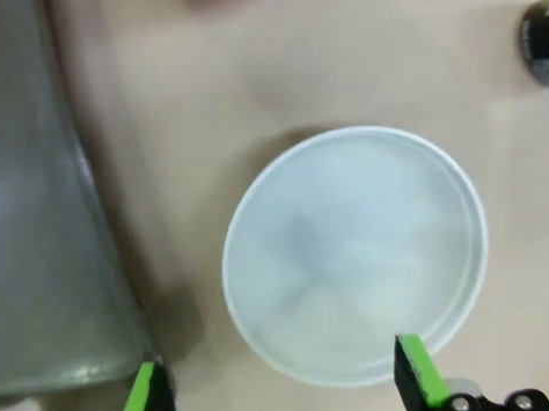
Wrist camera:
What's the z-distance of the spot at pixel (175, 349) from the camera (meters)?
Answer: ~0.227 m.
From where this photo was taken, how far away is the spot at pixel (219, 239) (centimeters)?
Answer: ~21.8 cm.
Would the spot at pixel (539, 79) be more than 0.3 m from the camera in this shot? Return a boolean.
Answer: False
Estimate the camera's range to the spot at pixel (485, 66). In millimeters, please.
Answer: ~226 mm.
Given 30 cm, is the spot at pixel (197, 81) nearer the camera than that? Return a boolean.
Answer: True
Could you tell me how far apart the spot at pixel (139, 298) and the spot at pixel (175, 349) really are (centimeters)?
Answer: ~3.8 cm.
